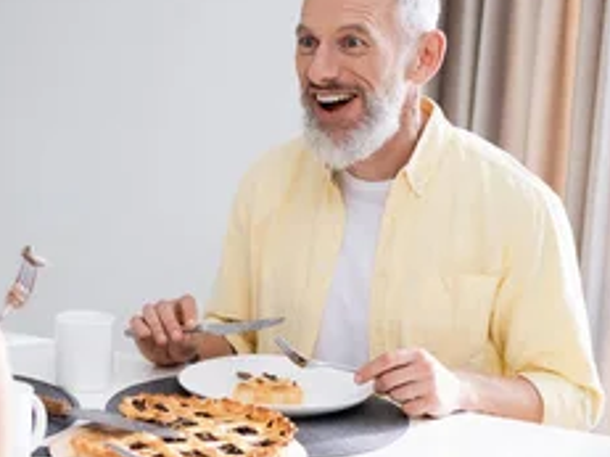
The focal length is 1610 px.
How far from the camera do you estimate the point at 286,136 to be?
351 centimetres

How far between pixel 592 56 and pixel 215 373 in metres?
1.29

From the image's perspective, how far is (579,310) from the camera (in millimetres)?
2339

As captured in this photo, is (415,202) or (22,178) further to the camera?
(22,178)

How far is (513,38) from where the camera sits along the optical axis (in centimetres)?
315

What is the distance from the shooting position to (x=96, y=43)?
3.74m

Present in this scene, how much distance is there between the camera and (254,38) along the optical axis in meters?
3.55

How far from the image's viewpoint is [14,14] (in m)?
3.84

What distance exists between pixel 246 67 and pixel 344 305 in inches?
46.6

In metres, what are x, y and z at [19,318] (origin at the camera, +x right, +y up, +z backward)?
(-0.72, -0.22, -4.02)

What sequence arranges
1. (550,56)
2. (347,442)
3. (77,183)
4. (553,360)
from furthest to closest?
(77,183)
(550,56)
(553,360)
(347,442)

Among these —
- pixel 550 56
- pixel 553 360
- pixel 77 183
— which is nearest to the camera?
pixel 553 360

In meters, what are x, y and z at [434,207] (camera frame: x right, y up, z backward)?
(0.19, 0.03, -2.42)

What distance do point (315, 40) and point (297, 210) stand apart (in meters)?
0.27

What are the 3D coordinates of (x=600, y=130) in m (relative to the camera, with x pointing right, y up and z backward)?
(0.56, 0.18, -3.14)

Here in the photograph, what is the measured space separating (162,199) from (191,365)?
1542 mm

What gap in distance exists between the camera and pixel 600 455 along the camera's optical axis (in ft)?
6.36

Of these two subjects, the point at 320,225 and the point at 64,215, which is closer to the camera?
the point at 320,225

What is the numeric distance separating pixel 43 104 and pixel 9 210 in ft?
0.93

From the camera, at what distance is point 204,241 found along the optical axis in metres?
3.66

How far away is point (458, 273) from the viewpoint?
2401 mm

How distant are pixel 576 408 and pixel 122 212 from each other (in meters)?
1.70

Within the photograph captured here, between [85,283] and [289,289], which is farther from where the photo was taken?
[85,283]
